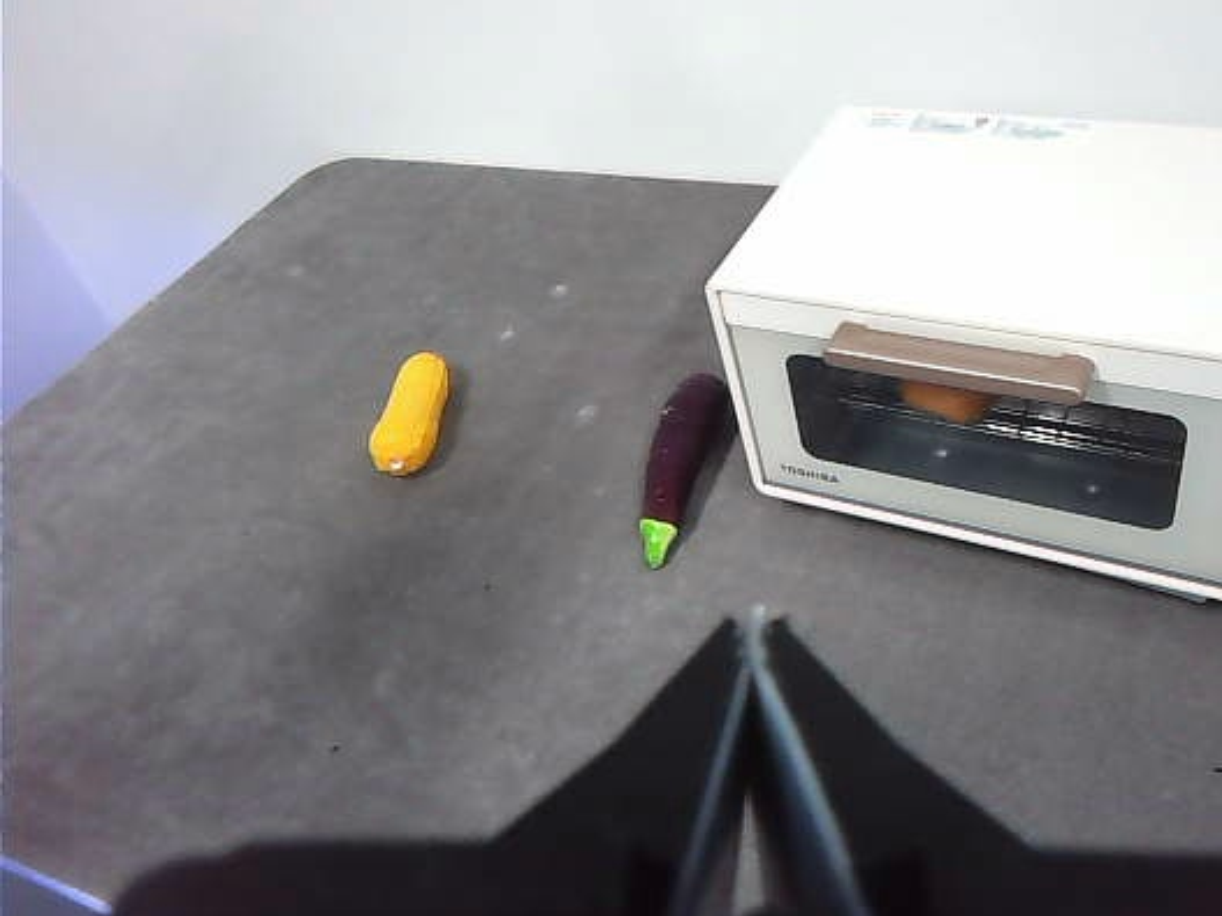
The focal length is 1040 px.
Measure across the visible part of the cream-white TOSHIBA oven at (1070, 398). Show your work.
Physical size ≈ 26.6 cm
Edges: (1059, 561), (1089, 124)
Apparent size = sqrt((1089 - 1059)^2 + (561 - 124)^2) = 438 px
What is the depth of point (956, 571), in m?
0.668
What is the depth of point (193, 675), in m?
0.692
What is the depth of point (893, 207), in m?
0.611
